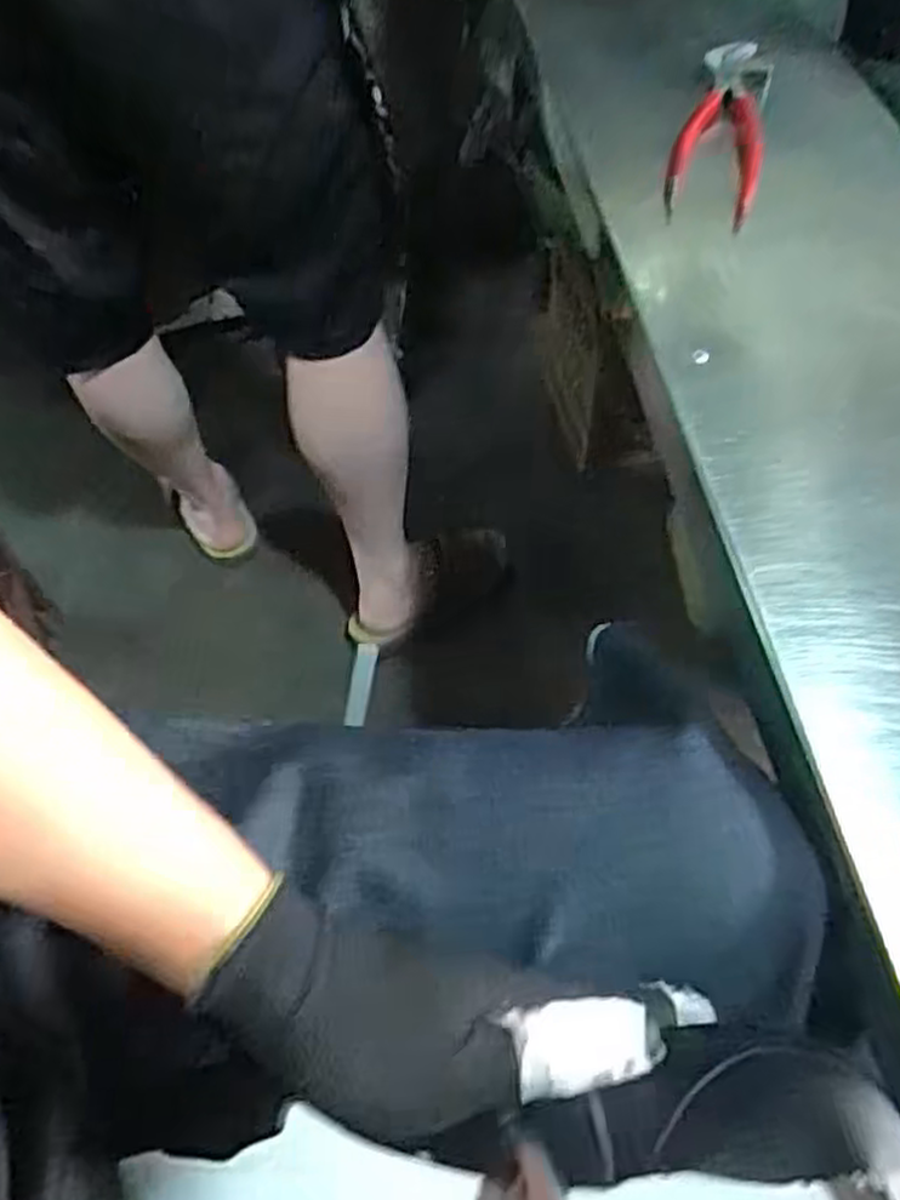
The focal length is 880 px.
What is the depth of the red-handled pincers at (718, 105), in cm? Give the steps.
Edge pixels: (767, 59), (733, 231)
True span ≈ 12.4 cm
Span in the image = √((767 - 733)² + (231 - 59)²) = 175 px
Depth = focal length · true span / span in the image = 880 · 12.4 / 175 = 62.4 cm
